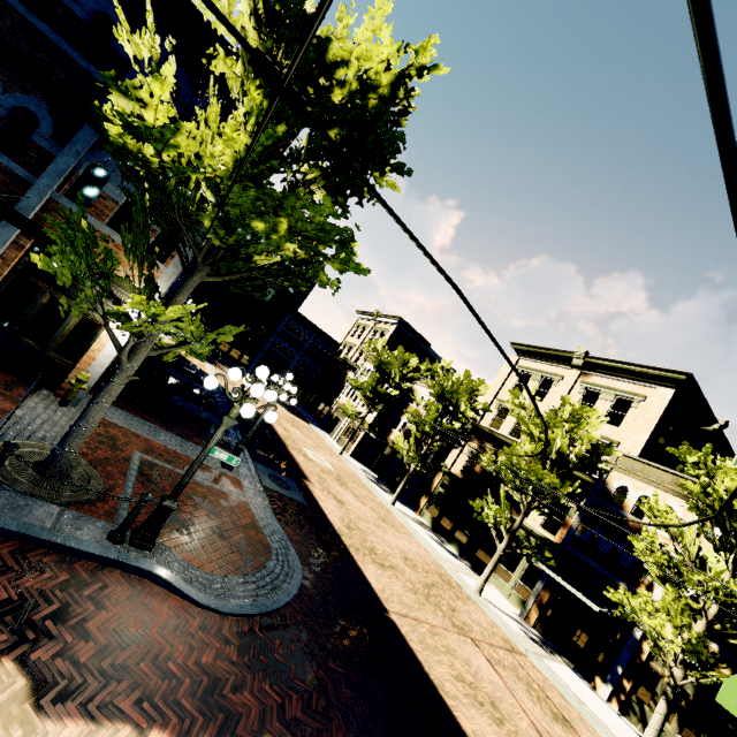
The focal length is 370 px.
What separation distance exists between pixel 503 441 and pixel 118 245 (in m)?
23.3

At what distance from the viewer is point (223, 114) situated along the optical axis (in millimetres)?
9727

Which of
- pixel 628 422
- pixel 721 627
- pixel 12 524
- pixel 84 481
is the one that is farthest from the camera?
pixel 628 422

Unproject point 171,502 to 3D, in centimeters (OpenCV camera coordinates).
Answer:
(-342, 233, 639)

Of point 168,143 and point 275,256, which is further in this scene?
point 275,256

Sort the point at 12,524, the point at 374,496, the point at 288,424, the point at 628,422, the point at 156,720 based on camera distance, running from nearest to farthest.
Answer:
1. the point at 156,720
2. the point at 12,524
3. the point at 628,422
4. the point at 374,496
5. the point at 288,424

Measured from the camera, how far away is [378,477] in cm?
3162

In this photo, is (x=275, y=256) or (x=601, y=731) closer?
(x=275, y=256)

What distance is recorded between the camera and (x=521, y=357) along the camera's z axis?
27891 millimetres

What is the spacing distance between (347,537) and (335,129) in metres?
12.7

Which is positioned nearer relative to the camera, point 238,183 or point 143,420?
point 238,183

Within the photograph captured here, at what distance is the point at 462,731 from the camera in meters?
7.45

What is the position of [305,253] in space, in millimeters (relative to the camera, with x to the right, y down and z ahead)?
(-1186, -2166, 6965)

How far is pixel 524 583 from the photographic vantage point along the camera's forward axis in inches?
770

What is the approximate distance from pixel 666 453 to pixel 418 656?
19.5m

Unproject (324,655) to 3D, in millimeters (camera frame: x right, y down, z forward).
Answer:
(-836, 5415, 6945)

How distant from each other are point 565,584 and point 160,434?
16422 mm

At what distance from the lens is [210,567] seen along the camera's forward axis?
7.17 metres

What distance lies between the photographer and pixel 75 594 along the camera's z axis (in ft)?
16.1

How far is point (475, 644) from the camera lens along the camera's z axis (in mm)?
11945

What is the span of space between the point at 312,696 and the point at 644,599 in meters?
12.2

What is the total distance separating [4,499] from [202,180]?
5.61 meters

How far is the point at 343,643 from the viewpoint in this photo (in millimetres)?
7695
